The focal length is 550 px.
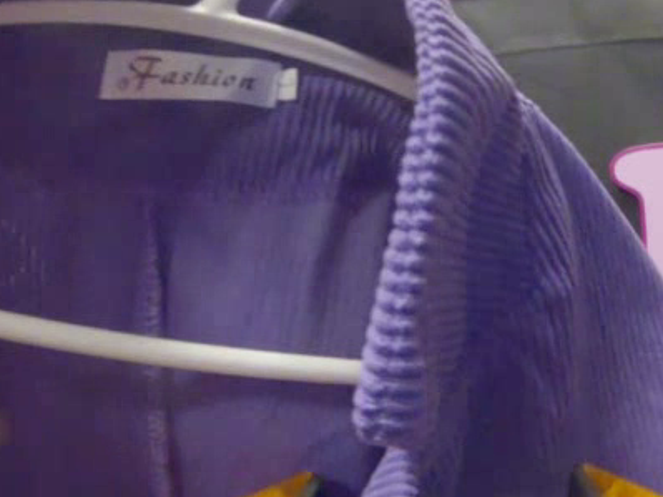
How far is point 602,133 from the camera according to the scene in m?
0.472

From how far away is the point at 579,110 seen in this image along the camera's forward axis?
19.20 inches

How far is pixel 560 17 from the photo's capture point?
1.624 ft

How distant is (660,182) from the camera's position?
17.05 inches

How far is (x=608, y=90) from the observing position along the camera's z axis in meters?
0.464

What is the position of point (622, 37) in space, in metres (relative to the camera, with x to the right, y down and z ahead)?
(0.291, -0.257, 0.450)

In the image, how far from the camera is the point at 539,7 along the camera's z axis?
51.2 cm

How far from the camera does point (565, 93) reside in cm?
49.6

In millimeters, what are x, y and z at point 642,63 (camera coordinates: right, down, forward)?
(304, -219, 438)

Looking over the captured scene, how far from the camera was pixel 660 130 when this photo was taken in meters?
0.431

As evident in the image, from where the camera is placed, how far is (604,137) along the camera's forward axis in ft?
1.546
